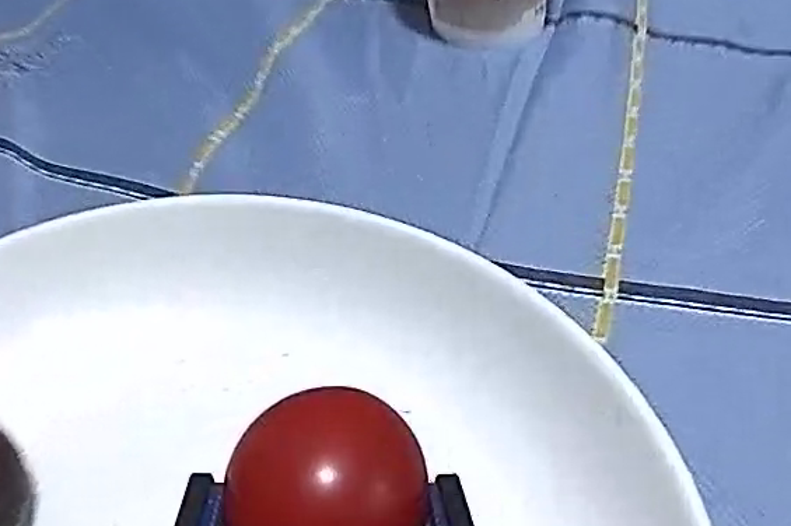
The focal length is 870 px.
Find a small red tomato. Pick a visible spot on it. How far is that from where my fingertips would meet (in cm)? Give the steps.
Where the fingertips would meet: pixel (334, 522), depth ≈ 12.9 cm
Small red tomato: pixel (325, 494), depth ≈ 10.9 cm
Ahead = object depth − fingertip depth = 10.9 − 12.9 = -2.0 cm
Right of the fingertips ≈ -0.1 cm
Down from the fingertips ≈ -1.0 cm
Total distance = √(ahead² + right² + down²) = √((-2.0)² + (-0.1)² + (-1.0)²) = 2.2 cm
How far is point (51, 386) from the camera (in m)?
0.238
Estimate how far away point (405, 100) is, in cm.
34.7
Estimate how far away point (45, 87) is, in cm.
38.0
